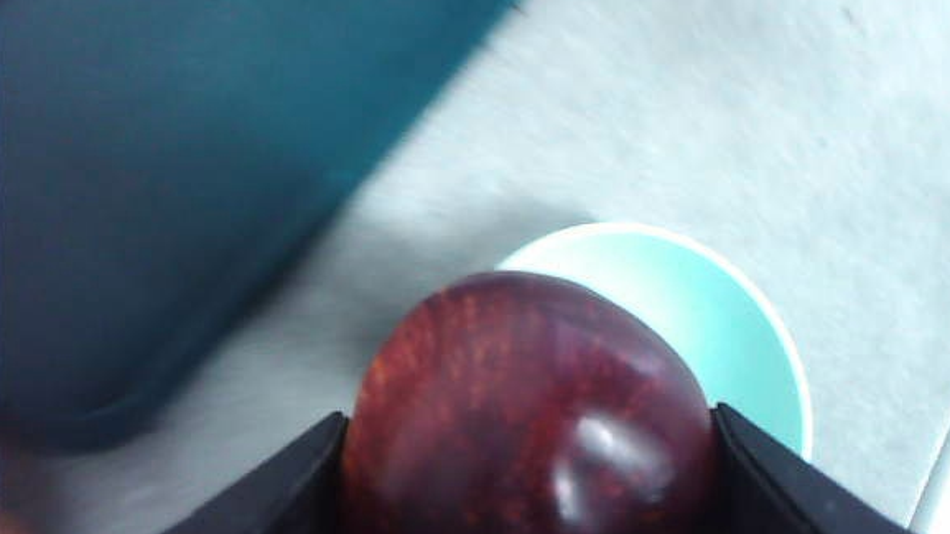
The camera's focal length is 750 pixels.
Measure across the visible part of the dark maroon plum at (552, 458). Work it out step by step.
True size ≈ 5.4 cm
Endpoints: (343, 458), (717, 458)
Size in the image = 717 - 343 = 374 px
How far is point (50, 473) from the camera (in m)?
0.241
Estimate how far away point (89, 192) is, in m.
0.268
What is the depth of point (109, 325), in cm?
25.6
